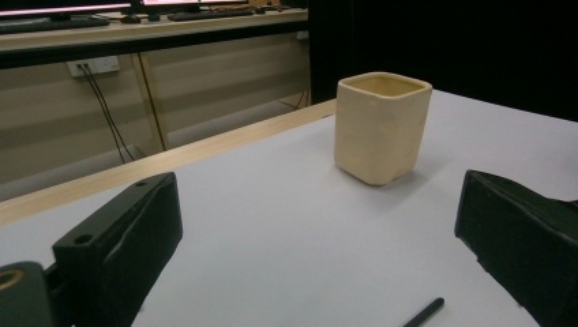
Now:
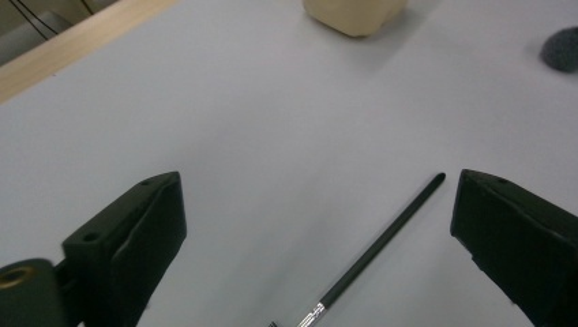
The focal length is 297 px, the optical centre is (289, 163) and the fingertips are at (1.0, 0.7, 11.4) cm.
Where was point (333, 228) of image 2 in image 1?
out of view
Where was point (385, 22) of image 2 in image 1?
[396, 178]
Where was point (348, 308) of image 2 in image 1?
out of view
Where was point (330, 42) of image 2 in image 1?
[353, 187]
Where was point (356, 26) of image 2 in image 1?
[373, 176]
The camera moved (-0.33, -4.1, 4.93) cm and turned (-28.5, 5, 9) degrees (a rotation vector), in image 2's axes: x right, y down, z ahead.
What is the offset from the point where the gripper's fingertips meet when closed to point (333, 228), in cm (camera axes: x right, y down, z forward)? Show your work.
Same point in image 1: out of view, so can't triangulate
Estimated depth ≈ 18.4 cm
Right of the camera = (x − centre x) × depth ÷ focal length = (333 − 289) × 18.4 ÷ 297 = 2.7 cm
Down from the camera = (y − centre y) × depth ÷ focal length = (228 − 163) × 18.4 ÷ 297 = 4.0 cm
Offset = (right, down, depth) − fingertips = (2.7, 4.0, 18.4) − (1.0, 0.7, 11.4) = (1.7, 3.3, 7.0) cm
Is that point where the fingertips would close? no
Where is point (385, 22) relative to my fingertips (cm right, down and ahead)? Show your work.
Same point in image 1: (396, 178)
Lens distortion: small
Corrected for the turn = (396, 178) rotated by (28.5, -5, -9) degrees = (367, 6)
Parallax in x = 367 − 385 = -18 px
Pixels from centre = 367 − 289 = 78 px
Depth = (focal length × move right − pixels from centre × move ahead) ÷ parallax = (297 × (-0.33) − 78 × 4.93) ÷ (-18) = (-98.01 − 384.54) ÷ (-18) = -482.55 ÷ (-18) = 26.8 cm
Right of the camera ≈ 8.7 cm
Down from the camera ≈ -12.9 cm
Offset = (right, down, depth) − fingertips = (8.7, -12.9, 26.8) − (1.0, 0.7, 11.4) = (7.7, -13.6, 15.4) cm
Is that point where the fingertips would close? no
